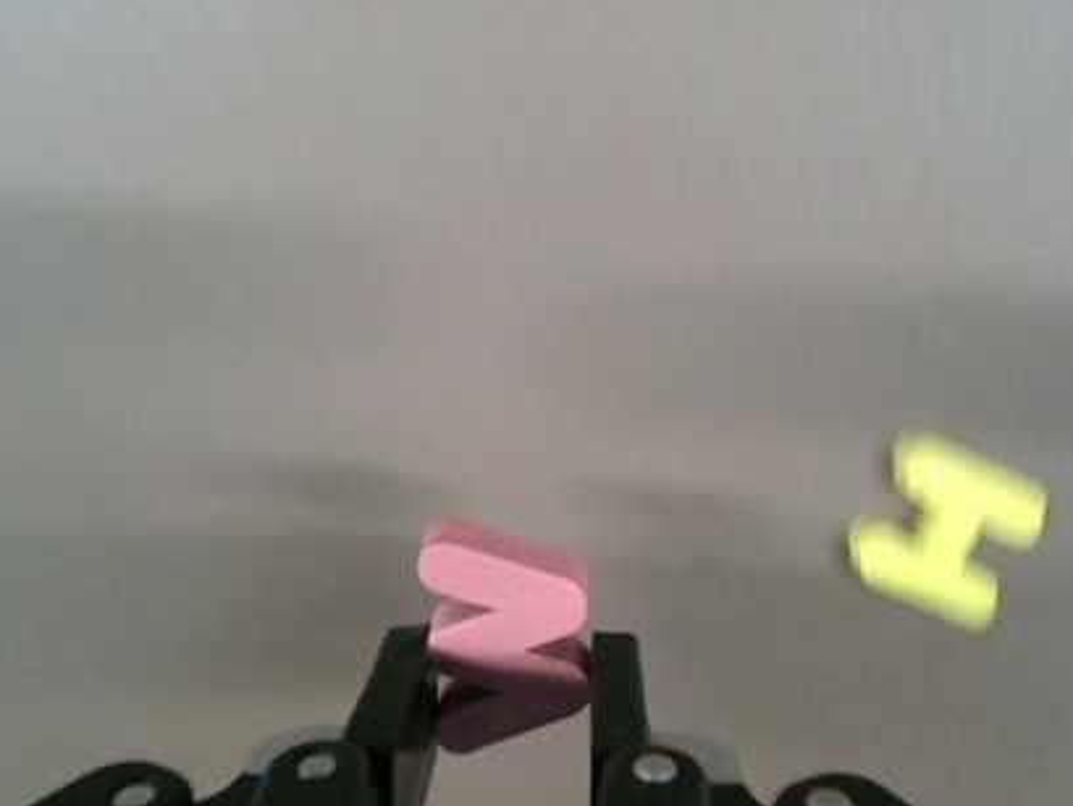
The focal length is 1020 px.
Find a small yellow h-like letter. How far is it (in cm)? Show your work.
Location: (966, 497)
Endpoints: (913, 601), (979, 458)
Size in the image = sqrt((979 - 913)^2 + (601 - 458)^2) = 157 px
True size ≈ 3.3 cm
Distance from the camera = focal length * true size / size in the image = 1020 * 3.3 / 157 = 21.4 cm
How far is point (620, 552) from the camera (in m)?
0.219
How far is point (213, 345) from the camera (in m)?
0.209
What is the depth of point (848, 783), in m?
0.111
